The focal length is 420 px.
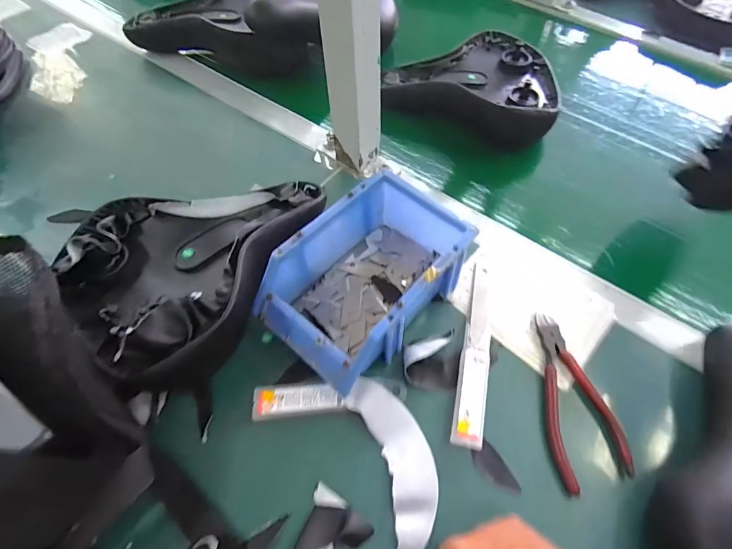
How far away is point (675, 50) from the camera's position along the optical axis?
68.9 cm

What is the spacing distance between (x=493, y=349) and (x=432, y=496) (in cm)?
13.6

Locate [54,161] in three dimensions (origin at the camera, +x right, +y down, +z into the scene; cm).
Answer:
(-37.6, -13.7, 54.8)

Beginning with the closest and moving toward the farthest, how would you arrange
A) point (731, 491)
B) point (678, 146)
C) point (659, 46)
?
point (731, 491), point (678, 146), point (659, 46)

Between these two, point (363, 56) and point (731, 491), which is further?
point (363, 56)

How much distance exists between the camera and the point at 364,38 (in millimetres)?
380

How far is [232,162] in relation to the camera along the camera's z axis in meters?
0.542

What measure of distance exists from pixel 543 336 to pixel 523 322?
0.024 metres

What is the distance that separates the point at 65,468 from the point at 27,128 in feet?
1.580

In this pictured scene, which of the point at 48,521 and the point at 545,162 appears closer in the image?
the point at 48,521

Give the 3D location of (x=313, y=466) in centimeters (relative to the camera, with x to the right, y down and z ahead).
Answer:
(-4.0, 15.4, 33.9)

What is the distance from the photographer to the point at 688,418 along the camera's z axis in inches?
13.41

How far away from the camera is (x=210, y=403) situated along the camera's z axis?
0.367 m

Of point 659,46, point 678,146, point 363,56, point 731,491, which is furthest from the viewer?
point 659,46

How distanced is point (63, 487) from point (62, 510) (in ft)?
0.052

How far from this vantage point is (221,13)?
0.657 meters

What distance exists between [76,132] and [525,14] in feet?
3.439

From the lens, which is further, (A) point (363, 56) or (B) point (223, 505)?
(A) point (363, 56)

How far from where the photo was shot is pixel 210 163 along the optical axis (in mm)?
534

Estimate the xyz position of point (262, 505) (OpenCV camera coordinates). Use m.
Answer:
(-0.077, 0.175, 0.324)

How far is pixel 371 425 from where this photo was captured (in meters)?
0.343

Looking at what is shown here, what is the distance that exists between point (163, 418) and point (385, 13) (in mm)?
619

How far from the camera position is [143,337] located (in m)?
0.316
